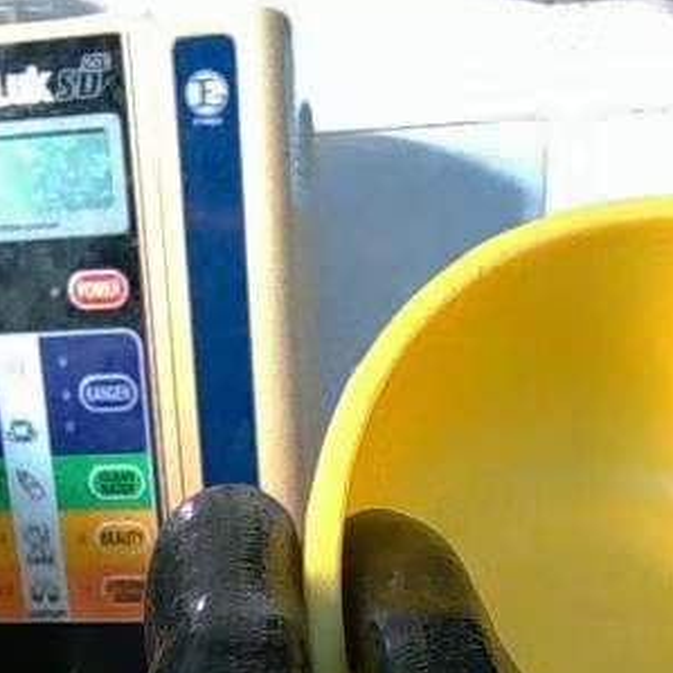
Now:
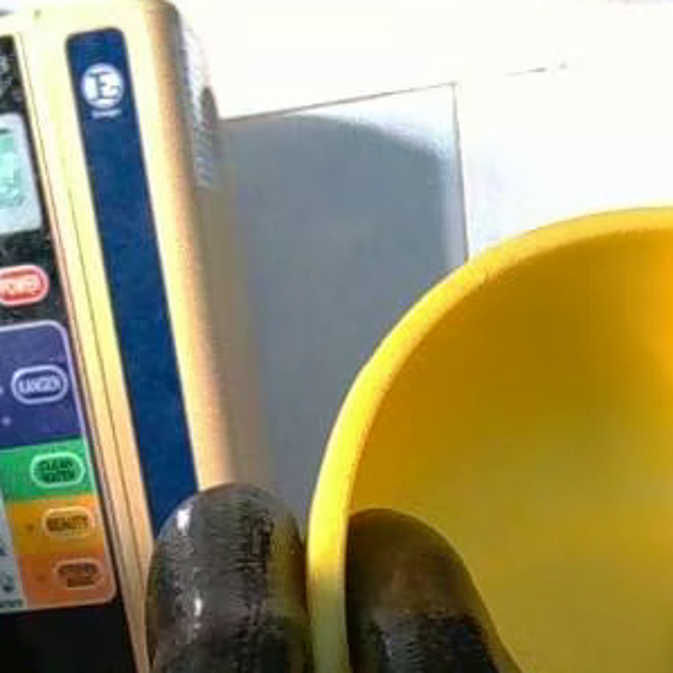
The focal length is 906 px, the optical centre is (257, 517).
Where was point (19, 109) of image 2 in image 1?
[117, 109]
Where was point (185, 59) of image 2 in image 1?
[291, 72]
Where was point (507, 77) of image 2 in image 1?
[600, 117]
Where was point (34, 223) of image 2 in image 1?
[121, 228]
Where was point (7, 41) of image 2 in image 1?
[114, 38]
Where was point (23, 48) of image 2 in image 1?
[129, 47]
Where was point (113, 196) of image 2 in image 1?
[205, 207]
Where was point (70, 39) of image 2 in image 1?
[179, 42]
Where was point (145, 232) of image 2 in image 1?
[234, 247]
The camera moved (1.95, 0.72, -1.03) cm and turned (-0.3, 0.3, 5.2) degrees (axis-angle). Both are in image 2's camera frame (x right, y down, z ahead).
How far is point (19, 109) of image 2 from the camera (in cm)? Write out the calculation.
Same point in image 1: (117, 109)
Lens distortion: small
With the camera's turn undone = (117, 109) rotated by (0.3, -0.3, -5.2) degrees = (75, 118)
Parallax in x = 75 - 19 = 56 px
Pixels from centre = 75 - 257 = -182 px
Depth = (focal length * move right - pixels from centre * move ahead) / parallax = (906 * 1.95 - (-182) * (-1.03)) / 56 = (1766.7 - 187.46) / 56 = 1579.24 / 56 = 28.2 cm
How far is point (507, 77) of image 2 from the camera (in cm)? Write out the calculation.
Same point in image 1: (600, 117)
Lens distortion: small
With the camera's turn undone = (600, 117) rotated by (0.3, -0.3, -5.2) degrees = (558, 83)
Parallax in x = 558 - 507 = 51 px
Pixels from centre = 558 - 257 = 301 px
Depth = (focal length * move right - pixels from centre * move ahead) / parallax = (906 * 1.95 - 301 * (-1.03)) / 51 = (1766.7 - (-310.03)) / 51 = 2076.73 / 51 = 40.7 cm
